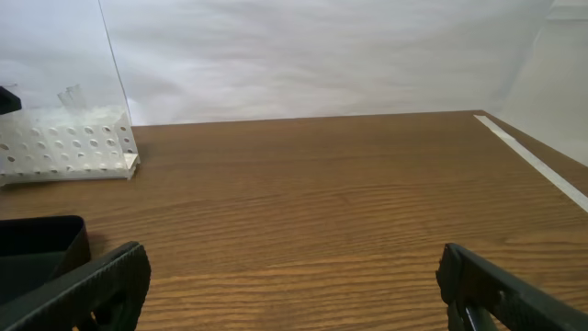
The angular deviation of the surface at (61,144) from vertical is 1 deg.
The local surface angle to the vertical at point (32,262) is 89 deg.
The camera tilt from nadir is 58 deg.
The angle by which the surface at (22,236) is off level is 80 deg.
